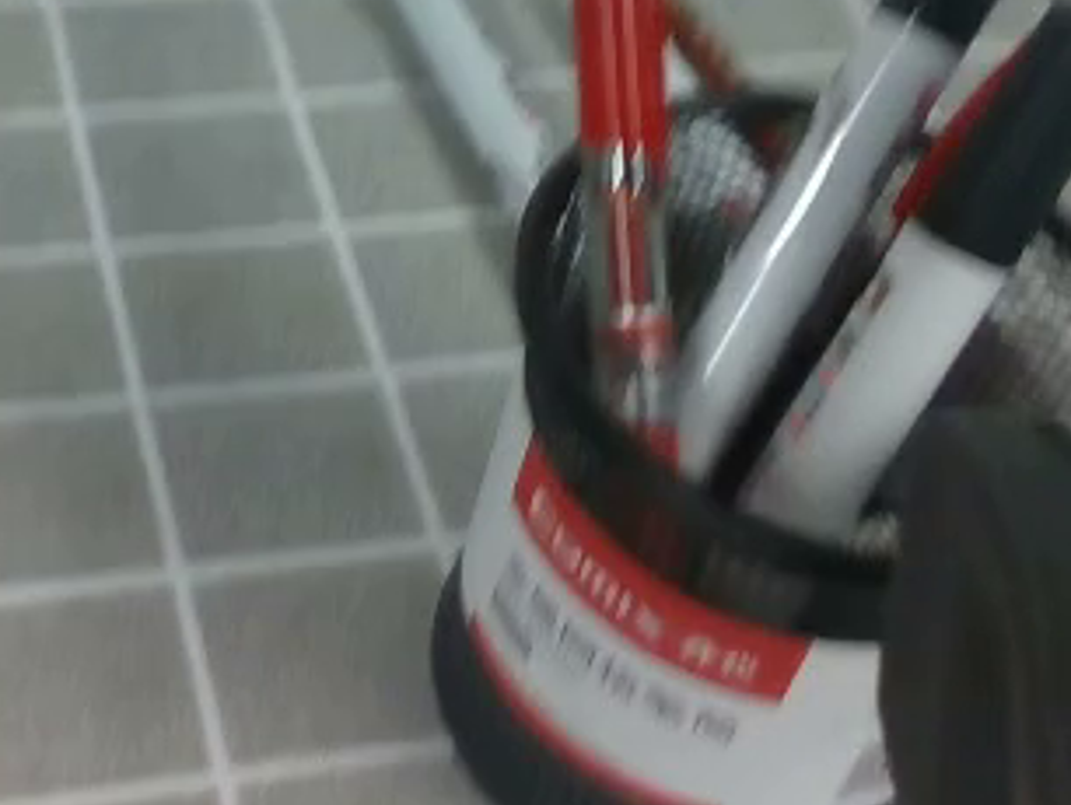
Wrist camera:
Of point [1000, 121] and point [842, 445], point [1000, 121] is higher.
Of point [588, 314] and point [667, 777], point [667, 777] is lower.
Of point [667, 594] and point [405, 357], point [667, 594] is higher.
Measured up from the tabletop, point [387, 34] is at 0 millimeters.
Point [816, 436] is 74 millimeters above the tabletop.
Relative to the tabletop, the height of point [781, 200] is 94 millimeters.
